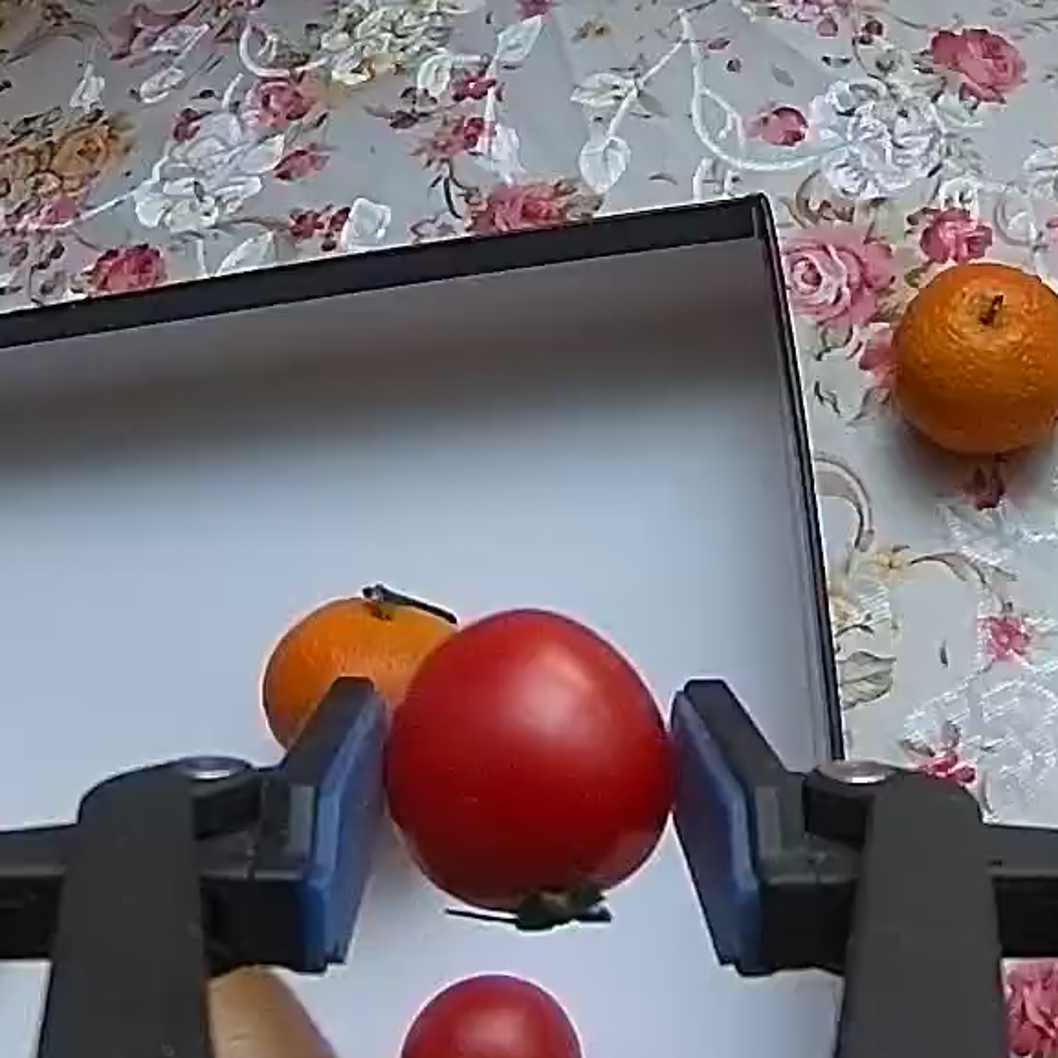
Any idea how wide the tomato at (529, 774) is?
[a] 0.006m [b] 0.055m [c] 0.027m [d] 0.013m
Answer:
c
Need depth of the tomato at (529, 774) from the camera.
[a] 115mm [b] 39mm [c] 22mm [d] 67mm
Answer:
a
